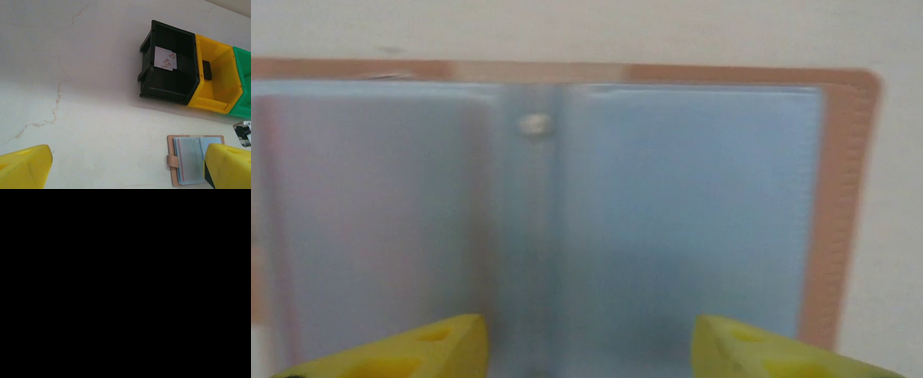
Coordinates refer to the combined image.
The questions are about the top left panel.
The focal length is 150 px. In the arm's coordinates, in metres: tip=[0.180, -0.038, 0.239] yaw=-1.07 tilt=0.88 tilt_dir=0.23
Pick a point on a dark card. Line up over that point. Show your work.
Dark card: at (206, 70)
Going straight down, the gripper lands at: (92, 156)
Error right in the picture ≈ 0.312 m
Error up in the picture ≈ 0.231 m
Picture right, in the arm's axes = (cos(yaw), sin(yaw)) = (cos(-1.07), sin(-1.07)) = (0.480, -0.877)
Picture up, in the arm's axes = (-sin(yaw), cos(yaw)) = (0.877, 0.480)
Move = error right × picture right + error up × picture up = 0.312 × (0.480, -0.877) + 0.231 × (0.877, 0.480) = (0.352, -0.163) m
Goal = tip + move = (0.180, -0.038) + (0.352, -0.163) = (0.532, -0.201) m
Length of the move = √(0.352² + (-0.163)²) = 0.388 m
Lined up to begin with (within 0.02 m)? 0.388 ≥ 0.02, so no
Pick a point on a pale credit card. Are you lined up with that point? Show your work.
Pale credit card: at (165, 58)
Going straight down, the gripper lands at: (92, 156)
Error right in the picture ≈ 0.177 m
Error up in the picture ≈ 0.248 m
Picture right, in the arm's axes = (cos(yaw), sin(yaw)) = (cos(-1.07), sin(-1.07)) = (0.480, -0.877)
Picture up, in the arm's axes = (-sin(yaw), cos(yaw)) = (0.877, 0.480)
Move = error right × picture right + error up × picture up = 0.177 × (0.480, -0.877) + 0.248 × (0.877, 0.480) = (0.302, -0.036) m
Goal = tip + move = (0.180, -0.038) + (0.302, -0.036) = (0.482, -0.074) m
Length of the move = √(0.302² + (-0.036)²) = 0.304 m
Lined up (within 0.02 m)? 0.304 ≥ 0.02, so no
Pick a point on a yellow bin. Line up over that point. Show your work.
Yellow bin: at (213, 102)
Going straight down, the gripper lands at: (92, 156)
Error right in the picture ≈ 0.271 m
Error up in the picture ≈ 0.116 m
Picture right, in the arm's axes = (cos(yaw), sin(yaw)) = (cos(-1.07), sin(-1.07)) = (0.480, -0.877)
Picture up, in the arm's axes = (-sin(yaw), cos(yaw)) = (0.877, 0.480)
Move = error right × picture right + error up × picture up = 0.271 × (0.480, -0.877) + 0.116 × (0.877, 0.480) = (0.232, -0.182) m
Goal = tip + move = (0.180, -0.038) + (0.232, -0.182) = (0.412, -0.220) m
Length of the move = √(0.232² + (-0.182)²) = 0.295 m
Lined up to begin with (within 0.02 m)? 0.295 ≥ 0.02, so no
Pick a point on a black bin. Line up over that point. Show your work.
Black bin: at (148, 67)
Going straight down, the gripper lands at: (92, 156)
Error right in the picture ≈ 0.095 m
Error up in the picture ≈ 0.167 m
Picture right, in the arm's axes = (cos(yaw), sin(yaw)) = (cos(-1.07), sin(-1.07)) = (0.480, -0.877)
Picture up, in the arm's axes = (-sin(yaw), cos(yaw)) = (0.877, 0.480)
Move = error right × picture right + error up × picture up = 0.095 × (0.480, -0.877) + 0.167 × (0.877, 0.480) = (0.192, -0.003) m
Goal = tip + move = (0.180, -0.038) + (0.192, -0.003) = (0.372, -0.041) m
Length of the move = √(0.192² + (-0.003)²) = 0.192 m
Lined up to begin with (within 0.02 m)? 0.192 ≥ 0.02, so no
